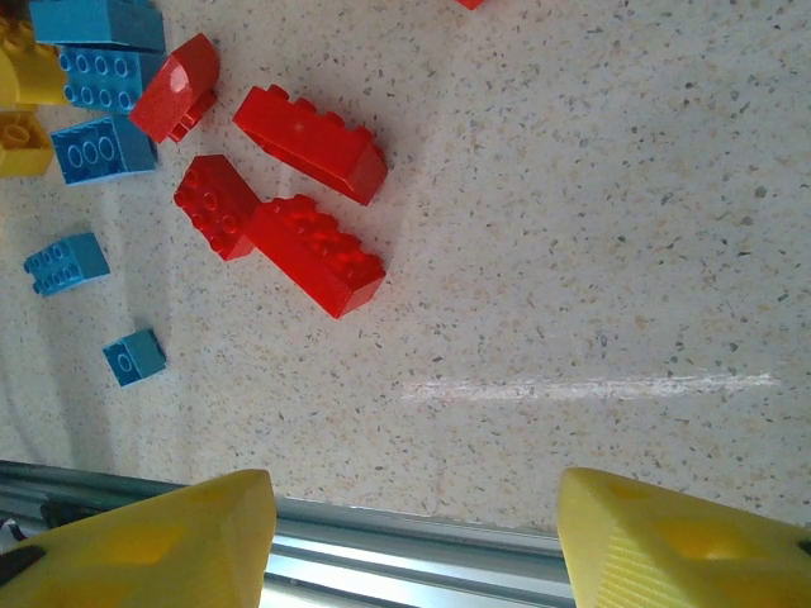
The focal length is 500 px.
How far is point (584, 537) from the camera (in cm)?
8.0
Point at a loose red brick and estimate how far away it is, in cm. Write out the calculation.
Location: (311, 142)
Edges: (244, 102), (385, 177)
Size in pixels = sqrt((385 - 244)^2 + (177 - 102)^2) = 160 px
Real size ≈ 6.9 cm
Depth = focal length * real size / size in pixels = 500 * 6.9 / 160 = 21.6 cm
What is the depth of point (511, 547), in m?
0.273
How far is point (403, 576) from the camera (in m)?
0.315
